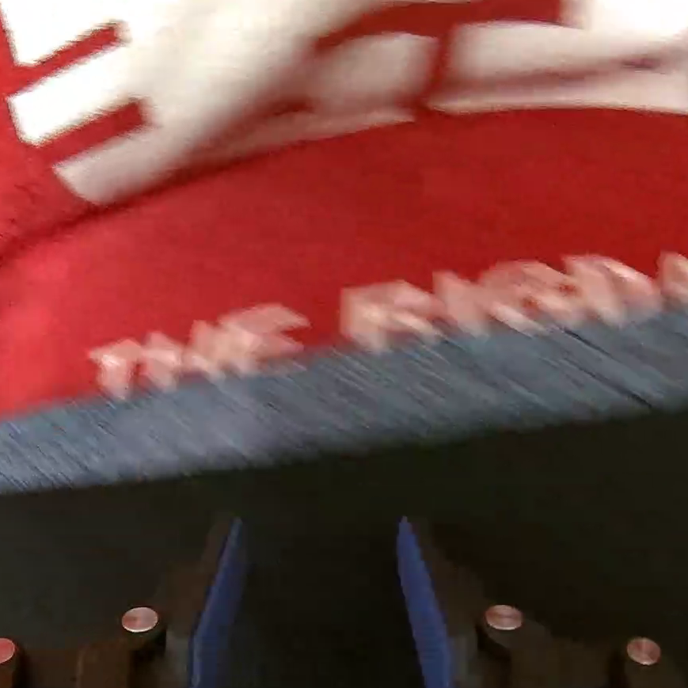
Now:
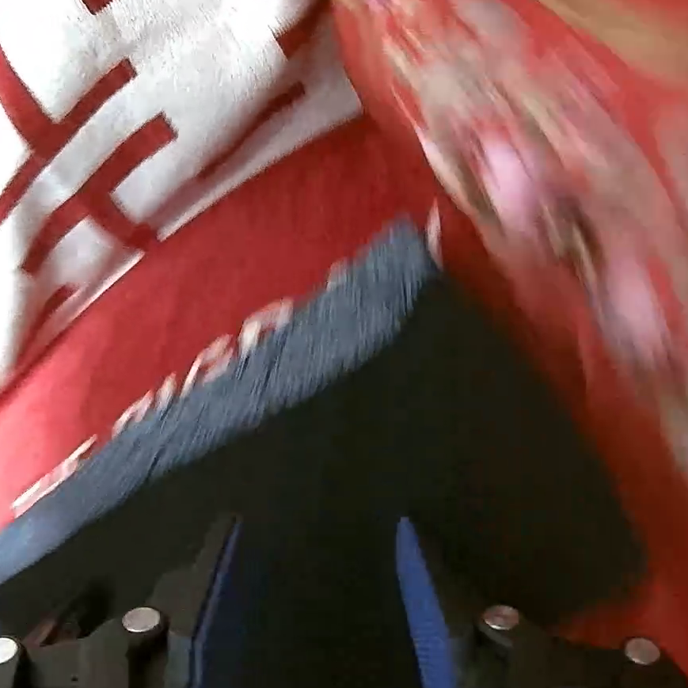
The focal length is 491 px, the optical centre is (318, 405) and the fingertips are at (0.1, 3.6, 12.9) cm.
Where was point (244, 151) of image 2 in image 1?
[588, 82]
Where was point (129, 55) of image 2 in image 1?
out of view
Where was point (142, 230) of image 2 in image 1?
[439, 90]
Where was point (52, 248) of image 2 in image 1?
[359, 42]
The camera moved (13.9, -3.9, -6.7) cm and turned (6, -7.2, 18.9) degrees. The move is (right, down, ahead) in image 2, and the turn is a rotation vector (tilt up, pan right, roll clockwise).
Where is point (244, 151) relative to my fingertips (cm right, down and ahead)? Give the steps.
Match in image 1: (588, 82)
Lens distortion: too large to triangulate
Depth by eye ≈ 25.1 cm
Right of the camera ≈ -4.3 cm
Down from the camera ≈ -14.5 cm
Offset = (right, down, depth) - fingertips = (-4.3, -14.5, 25.1) - (0.1, 3.6, 12.9) = (-4.4, -18.1, 12.2) cm
Would closing now pinch that exact spot? no
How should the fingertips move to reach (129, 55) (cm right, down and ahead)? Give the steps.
Match in image 1: out of view, so can't triangulate
Depth by eye ≈ 17.1 cm
Right of the camera ≈ -8.8 cm
Down from the camera ≈ -16.2 cm
Offset = (right, down, depth) - fingertips = (-8.8, -16.2, 17.1) - (0.1, 3.6, 12.9) = (-8.9, -19.8, 4.2) cm
Would closing now pinch that exact spot? no
